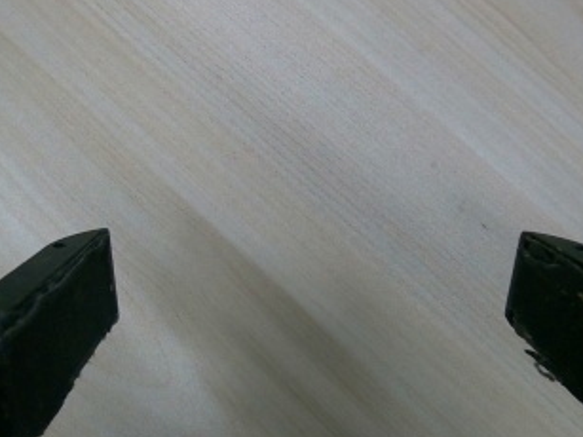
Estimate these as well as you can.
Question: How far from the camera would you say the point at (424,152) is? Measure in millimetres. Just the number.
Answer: 146

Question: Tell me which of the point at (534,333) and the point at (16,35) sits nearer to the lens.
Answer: point at (534,333)

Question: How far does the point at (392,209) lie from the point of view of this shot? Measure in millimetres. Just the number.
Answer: 143

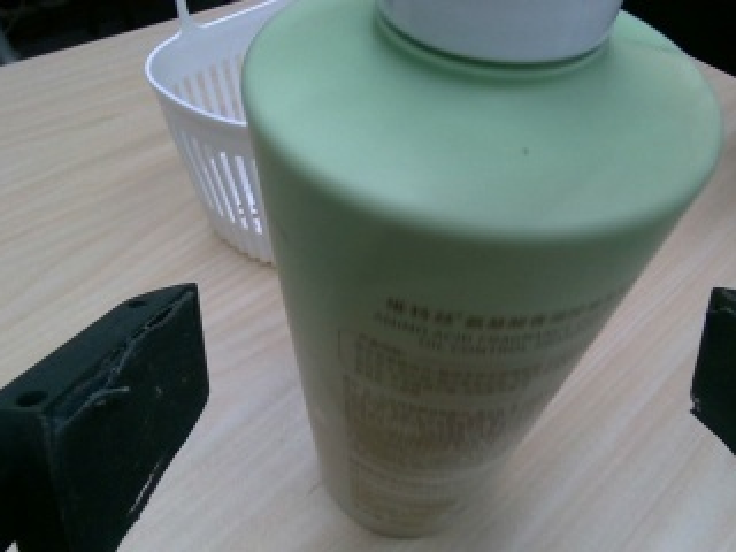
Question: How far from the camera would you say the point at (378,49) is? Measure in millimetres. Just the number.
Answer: 81

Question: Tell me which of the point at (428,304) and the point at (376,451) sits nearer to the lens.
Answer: point at (428,304)

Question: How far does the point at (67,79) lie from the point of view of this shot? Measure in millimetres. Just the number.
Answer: 404

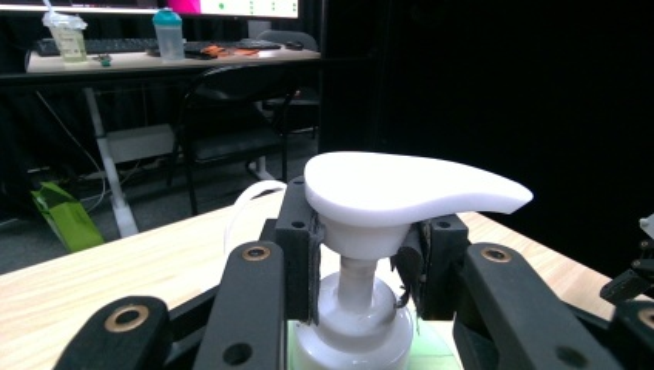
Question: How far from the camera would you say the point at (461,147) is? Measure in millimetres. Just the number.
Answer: 1318

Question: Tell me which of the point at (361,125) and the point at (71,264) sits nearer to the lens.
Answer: point at (71,264)

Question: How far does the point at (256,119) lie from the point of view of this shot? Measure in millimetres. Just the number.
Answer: 1510

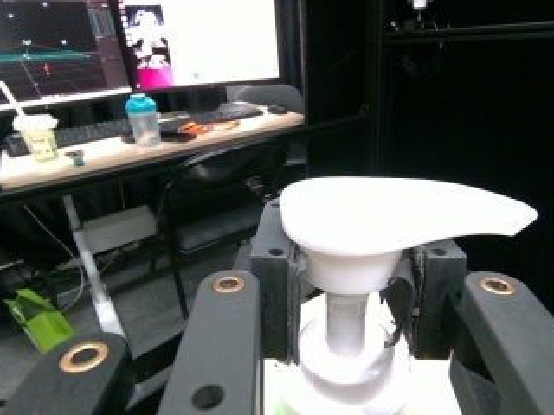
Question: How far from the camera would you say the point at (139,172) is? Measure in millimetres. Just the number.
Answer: 1063

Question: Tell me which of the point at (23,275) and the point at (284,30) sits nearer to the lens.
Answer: point at (284,30)

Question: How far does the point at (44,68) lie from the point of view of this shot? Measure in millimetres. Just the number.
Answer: 1327

